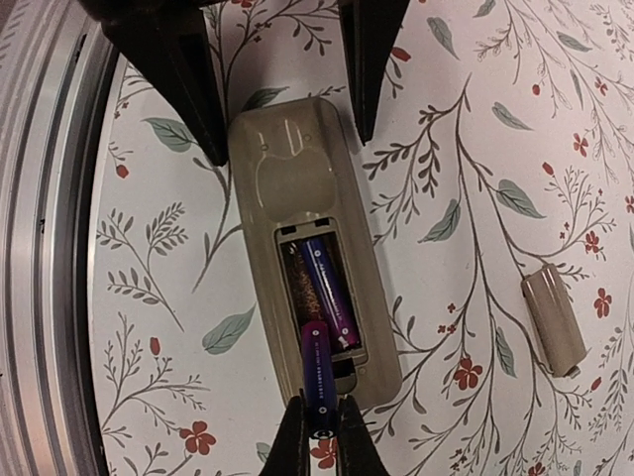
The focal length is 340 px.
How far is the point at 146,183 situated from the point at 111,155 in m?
0.03

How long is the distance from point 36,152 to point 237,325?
162 mm

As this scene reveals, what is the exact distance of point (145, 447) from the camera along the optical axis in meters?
0.13

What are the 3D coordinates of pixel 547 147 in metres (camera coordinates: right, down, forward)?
(0.126, -0.049, 0.153)

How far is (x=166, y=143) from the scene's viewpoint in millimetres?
151

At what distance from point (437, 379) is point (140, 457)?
0.509ft

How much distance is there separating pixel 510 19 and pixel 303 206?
0.19m

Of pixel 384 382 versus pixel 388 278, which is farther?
pixel 388 278

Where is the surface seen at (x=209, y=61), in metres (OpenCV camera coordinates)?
(-0.050, -0.080, 0.136)

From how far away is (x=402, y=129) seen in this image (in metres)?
0.15

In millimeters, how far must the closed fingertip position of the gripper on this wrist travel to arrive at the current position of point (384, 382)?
37

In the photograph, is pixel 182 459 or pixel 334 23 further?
pixel 334 23

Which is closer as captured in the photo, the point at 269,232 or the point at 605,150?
the point at 269,232

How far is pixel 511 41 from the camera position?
16.1 centimetres

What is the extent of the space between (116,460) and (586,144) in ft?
1.06

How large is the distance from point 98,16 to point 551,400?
0.26 m

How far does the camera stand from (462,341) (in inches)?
5.56

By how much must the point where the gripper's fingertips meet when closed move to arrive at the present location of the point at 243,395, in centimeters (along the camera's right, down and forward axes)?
(-3.5, 1.9, 4.5)

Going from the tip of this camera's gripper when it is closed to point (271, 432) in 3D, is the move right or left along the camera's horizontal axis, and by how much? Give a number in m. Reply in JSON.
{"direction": "left", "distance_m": 0.023}

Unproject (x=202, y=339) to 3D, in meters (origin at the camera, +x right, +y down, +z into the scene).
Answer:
(-0.052, 0.046, 0.141)

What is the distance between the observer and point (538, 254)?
0.479 ft

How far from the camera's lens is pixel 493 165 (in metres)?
0.15

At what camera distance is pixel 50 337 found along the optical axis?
139mm

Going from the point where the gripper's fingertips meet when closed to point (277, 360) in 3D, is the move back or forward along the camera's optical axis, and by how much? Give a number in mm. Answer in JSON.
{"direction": "forward", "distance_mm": 31}

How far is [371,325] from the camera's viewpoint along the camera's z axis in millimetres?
122
